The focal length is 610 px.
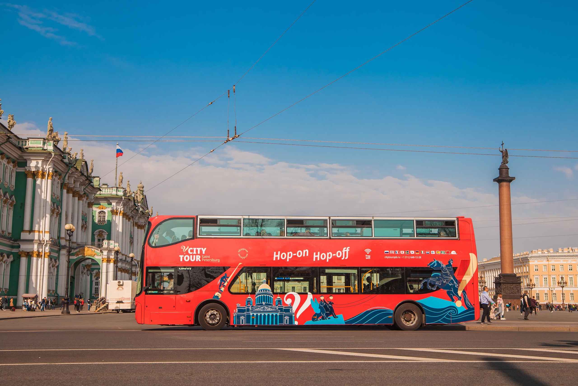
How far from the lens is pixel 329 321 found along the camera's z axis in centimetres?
2150

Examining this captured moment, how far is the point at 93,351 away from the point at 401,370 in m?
6.60

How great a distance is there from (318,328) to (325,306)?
211 centimetres

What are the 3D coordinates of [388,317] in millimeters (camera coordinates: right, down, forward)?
(3540, 4417, 21688)

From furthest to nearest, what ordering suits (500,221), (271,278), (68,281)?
(500,221), (68,281), (271,278)

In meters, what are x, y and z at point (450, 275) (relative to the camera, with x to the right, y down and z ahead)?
(5.82, 2.95, 22.00)

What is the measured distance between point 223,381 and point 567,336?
14.8 meters

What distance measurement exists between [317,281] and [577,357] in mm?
10663

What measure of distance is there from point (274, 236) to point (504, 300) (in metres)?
40.9

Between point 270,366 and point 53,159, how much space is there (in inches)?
2161

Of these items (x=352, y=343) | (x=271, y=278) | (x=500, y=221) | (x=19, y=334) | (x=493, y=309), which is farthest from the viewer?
(x=500, y=221)

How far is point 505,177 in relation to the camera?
55.5 metres

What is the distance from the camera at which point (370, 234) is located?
72.0 ft

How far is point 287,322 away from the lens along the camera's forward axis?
70.7 feet

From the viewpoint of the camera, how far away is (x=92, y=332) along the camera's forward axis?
19.9 m

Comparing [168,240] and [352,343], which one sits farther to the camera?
[168,240]

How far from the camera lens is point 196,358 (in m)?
11.4

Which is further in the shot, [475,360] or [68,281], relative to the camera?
[68,281]

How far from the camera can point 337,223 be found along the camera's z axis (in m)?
22.0

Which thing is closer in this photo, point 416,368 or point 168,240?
point 416,368

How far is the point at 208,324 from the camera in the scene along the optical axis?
21.2 m

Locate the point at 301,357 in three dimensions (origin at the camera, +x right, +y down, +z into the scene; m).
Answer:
(0.23, 3.14, 11.66)

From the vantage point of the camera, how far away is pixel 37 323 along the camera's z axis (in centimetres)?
2781
